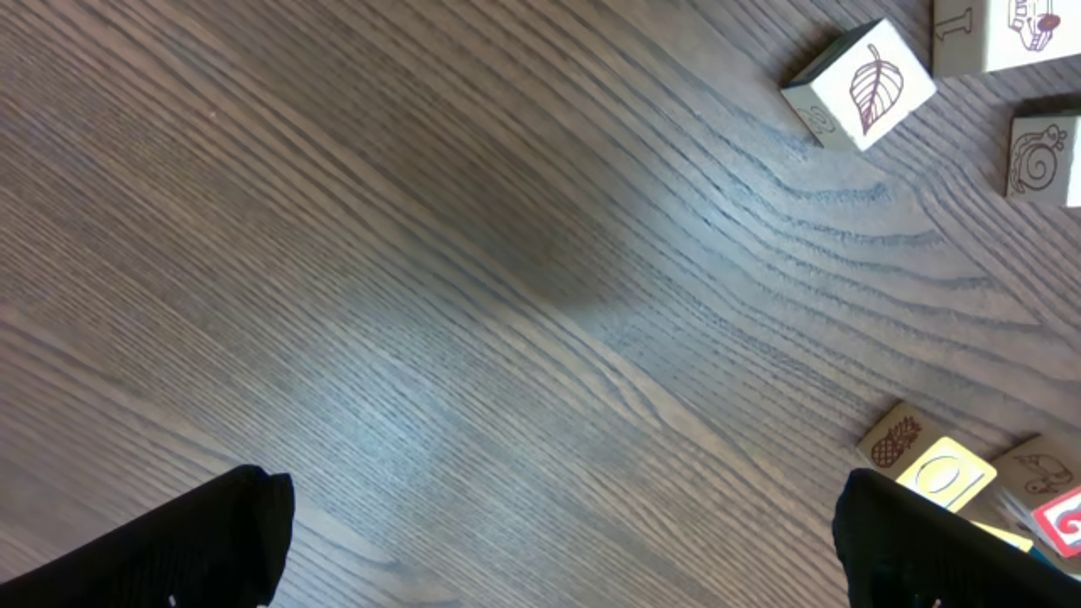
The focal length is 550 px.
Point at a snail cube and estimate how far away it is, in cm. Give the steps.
Location: (1041, 183)
Endpoints: (1043, 115), (1043, 201)
Apparent size = 201 - 115 = 86 px
Real size ≈ 3.0 cm
Depth = focal length × real size / apparent size = 550 × 3.0 / 86 = 19.2 cm
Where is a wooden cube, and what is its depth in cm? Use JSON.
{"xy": [862, 86], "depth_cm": 17.7}
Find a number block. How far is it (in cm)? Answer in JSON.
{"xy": [906, 446], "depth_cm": 22.4}
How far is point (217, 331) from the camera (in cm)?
25.2
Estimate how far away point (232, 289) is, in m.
0.245
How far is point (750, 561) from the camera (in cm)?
27.2
